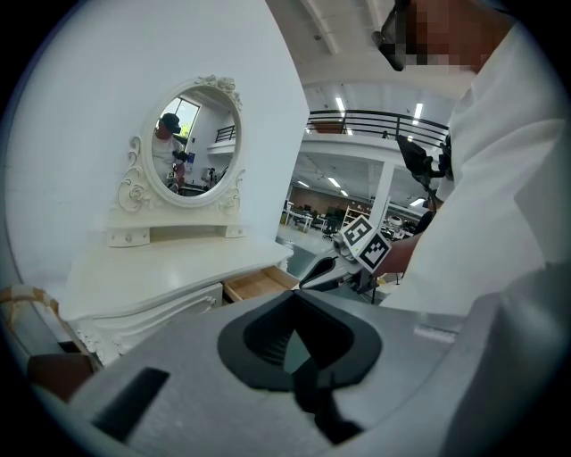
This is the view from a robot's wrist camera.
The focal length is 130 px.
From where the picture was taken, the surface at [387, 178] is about 259.2 cm away.
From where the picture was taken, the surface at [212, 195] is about 71.9 cm away.
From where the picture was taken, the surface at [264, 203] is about 118.7 cm away.
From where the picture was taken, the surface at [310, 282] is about 26.0 cm away.
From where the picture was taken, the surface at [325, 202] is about 582.5 cm away.
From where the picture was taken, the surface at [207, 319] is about 5.9 cm away.
